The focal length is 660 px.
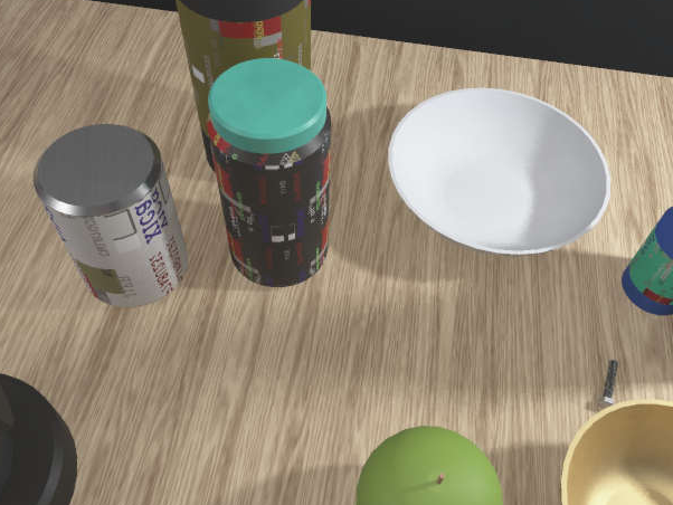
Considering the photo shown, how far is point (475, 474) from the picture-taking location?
13.25 inches

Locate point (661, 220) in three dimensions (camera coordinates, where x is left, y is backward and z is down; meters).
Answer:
(-0.218, -0.436, -0.021)

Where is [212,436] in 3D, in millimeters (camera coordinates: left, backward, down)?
(77, -416, 115)

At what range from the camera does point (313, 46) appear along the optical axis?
63.8 centimetres

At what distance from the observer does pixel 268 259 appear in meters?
0.445

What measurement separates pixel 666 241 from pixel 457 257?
0.145 m

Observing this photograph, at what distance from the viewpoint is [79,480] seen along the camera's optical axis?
1.308ft

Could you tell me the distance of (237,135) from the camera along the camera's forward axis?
1.176ft

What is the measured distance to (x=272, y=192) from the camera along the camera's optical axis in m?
0.388

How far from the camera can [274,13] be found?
0.408m

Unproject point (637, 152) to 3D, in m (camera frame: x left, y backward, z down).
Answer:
(-0.264, -0.569, -0.088)

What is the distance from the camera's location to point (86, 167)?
15.56 inches

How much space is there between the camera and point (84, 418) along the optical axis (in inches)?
16.56
